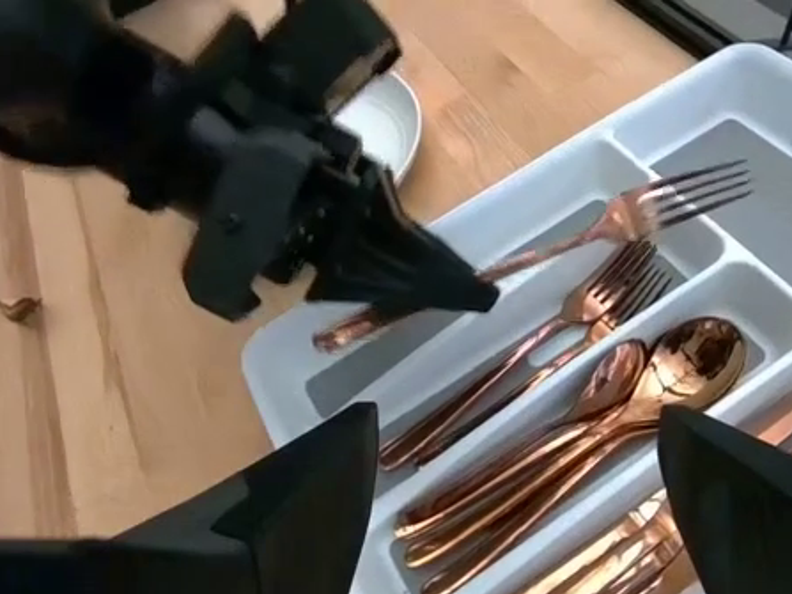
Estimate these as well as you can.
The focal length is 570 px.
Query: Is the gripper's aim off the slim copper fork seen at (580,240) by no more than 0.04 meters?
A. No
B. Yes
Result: A
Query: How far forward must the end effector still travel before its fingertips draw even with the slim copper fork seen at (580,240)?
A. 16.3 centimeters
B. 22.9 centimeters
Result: B
